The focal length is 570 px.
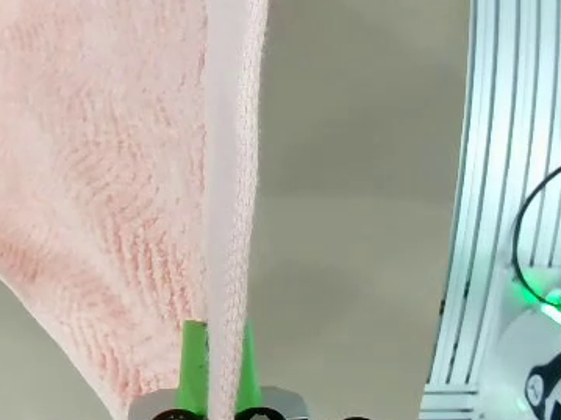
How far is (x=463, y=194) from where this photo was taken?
69.2 cm

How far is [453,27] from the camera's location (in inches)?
20.03

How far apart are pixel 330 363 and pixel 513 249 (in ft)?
1.004

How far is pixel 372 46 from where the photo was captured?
0.510 metres

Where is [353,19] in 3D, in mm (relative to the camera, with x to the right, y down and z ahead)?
(71, -176, 503)

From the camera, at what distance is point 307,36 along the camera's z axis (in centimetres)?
50.5

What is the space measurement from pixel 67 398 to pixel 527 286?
0.593m

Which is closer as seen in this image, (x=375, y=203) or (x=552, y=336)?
(x=375, y=203)

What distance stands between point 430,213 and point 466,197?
0.169 meters

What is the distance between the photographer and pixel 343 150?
20.91 inches

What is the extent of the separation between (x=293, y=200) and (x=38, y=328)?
0.991 feet

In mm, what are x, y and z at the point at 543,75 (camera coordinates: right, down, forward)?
(338, -168, 658)

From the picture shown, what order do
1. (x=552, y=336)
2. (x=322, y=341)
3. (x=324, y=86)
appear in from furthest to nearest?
(x=552, y=336)
(x=322, y=341)
(x=324, y=86)

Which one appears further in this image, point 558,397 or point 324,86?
point 558,397

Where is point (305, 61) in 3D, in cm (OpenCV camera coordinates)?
(2.4, -13.6, 51.0)

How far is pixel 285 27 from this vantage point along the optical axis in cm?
50.3

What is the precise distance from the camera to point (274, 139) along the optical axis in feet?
1.722

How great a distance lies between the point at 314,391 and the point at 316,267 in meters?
0.142

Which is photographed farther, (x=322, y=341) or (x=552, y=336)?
(x=552, y=336)

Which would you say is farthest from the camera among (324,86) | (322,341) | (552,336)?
(552,336)

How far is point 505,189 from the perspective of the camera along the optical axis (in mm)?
692

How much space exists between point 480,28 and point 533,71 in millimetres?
90

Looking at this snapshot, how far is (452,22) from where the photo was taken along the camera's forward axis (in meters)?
0.507
